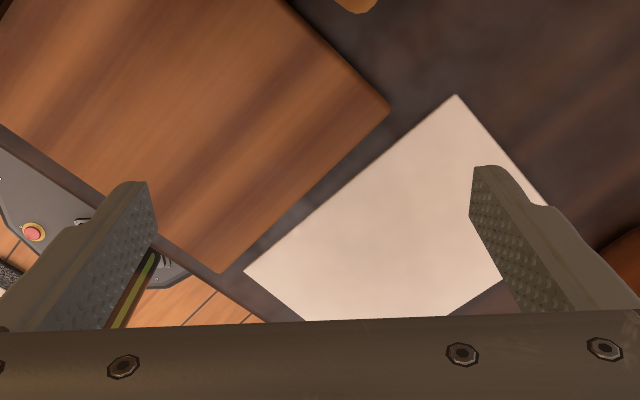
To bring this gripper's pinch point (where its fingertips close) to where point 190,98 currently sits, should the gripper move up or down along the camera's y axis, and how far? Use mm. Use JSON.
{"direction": "up", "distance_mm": 55}

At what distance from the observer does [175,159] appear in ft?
0.904

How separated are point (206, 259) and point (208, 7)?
156 millimetres

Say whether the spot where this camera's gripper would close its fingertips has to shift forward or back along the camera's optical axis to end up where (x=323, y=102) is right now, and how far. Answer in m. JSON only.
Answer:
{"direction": "forward", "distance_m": 0.095}

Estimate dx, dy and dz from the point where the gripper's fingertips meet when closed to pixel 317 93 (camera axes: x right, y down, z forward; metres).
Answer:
(0.002, -0.058, 0.093)

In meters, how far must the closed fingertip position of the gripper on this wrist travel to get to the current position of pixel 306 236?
0.147

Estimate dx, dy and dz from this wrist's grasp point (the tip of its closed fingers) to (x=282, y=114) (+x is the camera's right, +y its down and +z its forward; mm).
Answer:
(-18, -47, 99)

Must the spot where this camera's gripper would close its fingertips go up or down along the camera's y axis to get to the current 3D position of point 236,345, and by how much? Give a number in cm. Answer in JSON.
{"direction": "down", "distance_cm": 2.3}

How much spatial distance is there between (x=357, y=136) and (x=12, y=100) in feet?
0.631

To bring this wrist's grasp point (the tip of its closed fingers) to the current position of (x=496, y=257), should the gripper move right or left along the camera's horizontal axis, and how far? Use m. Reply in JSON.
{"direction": "right", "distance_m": 0.055}

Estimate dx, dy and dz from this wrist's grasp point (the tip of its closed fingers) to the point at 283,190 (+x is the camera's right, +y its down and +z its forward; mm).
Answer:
(-19, -5, 121)

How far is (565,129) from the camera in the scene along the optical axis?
0.908 ft

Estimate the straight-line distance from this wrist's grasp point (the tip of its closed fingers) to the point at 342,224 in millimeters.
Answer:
143

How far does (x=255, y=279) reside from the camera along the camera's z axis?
32.6 centimetres

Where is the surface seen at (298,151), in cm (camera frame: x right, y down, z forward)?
(-1.3, -2.8, 27.3)

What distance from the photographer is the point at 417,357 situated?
69 millimetres

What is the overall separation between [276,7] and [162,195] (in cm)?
13.0

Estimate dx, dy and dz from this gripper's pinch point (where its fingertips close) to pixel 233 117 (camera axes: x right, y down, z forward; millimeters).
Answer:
(-45, -46, 99)

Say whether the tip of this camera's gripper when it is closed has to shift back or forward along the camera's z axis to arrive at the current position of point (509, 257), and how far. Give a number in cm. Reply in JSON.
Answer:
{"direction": "back", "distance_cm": 3.4}

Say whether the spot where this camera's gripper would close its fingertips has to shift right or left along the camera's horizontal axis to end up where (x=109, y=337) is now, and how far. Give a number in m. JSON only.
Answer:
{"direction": "left", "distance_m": 0.031}
